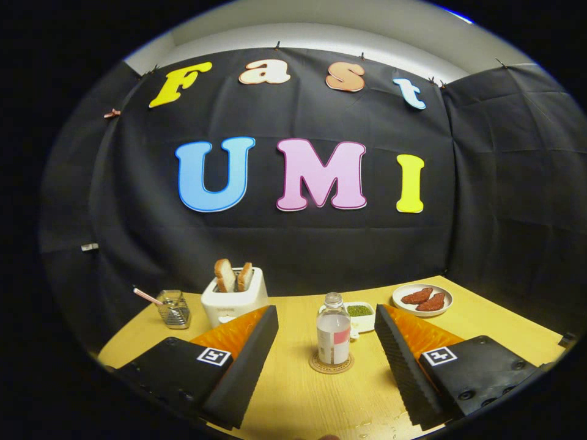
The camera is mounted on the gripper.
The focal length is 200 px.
* **the point at (265, 94) camera distance:** 27.4 in
* **depth to the round coaster @ (331, 368):** 10.5 in
* **farther object (the point at (422, 153) | the point at (412, 353)):** the point at (422, 153)
